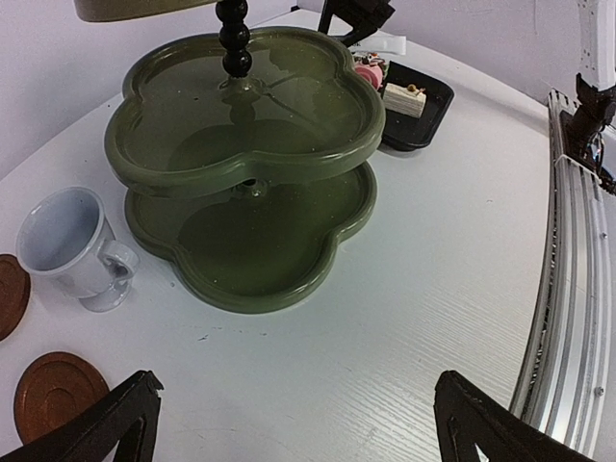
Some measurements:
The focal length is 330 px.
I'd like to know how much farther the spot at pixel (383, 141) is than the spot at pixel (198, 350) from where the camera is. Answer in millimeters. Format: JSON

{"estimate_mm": 164}

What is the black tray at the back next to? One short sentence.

It is next to the green tiered stand.

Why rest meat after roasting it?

To help it keep its juices

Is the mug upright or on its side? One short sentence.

The mug is standing upright.

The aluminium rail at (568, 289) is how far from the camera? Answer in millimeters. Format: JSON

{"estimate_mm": 292}

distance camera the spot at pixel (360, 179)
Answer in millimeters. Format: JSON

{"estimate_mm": 375}

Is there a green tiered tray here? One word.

Yes

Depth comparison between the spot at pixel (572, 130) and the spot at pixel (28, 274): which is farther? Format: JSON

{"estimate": "spot at pixel (572, 130)"}

